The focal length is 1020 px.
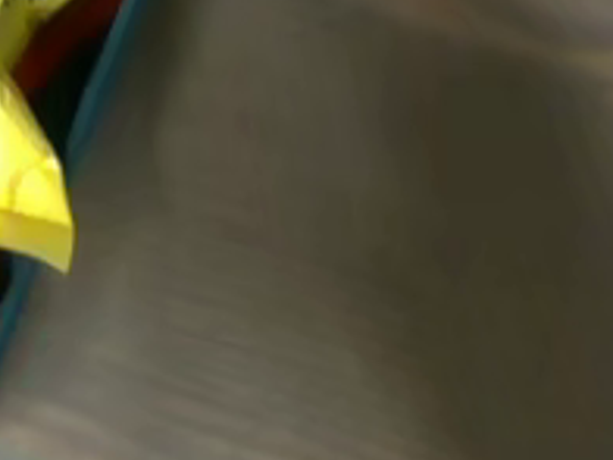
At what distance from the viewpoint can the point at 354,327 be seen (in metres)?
0.331

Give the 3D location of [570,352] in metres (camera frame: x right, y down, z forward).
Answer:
(0.079, 0.038, 0.352)

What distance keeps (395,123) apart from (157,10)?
8.6 centimetres

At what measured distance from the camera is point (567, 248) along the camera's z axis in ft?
1.179

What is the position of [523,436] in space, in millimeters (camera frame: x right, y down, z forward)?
(63, 63, 342)

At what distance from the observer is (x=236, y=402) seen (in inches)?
12.35

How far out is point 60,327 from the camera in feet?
0.985

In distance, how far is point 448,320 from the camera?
1.120 ft

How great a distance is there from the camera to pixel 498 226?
1.159 ft

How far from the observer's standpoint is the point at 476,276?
0.347m

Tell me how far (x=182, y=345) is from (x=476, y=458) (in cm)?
9.6

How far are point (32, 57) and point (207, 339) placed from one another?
0.108m

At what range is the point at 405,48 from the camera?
355 mm

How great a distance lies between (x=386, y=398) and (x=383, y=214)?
2.28 inches

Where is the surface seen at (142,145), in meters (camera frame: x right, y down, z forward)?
(-0.052, -0.027, 0.319)

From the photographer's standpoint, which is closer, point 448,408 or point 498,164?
point 448,408

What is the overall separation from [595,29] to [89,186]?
18.4 cm

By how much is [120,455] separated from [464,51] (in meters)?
0.176

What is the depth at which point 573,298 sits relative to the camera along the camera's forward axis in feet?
1.170
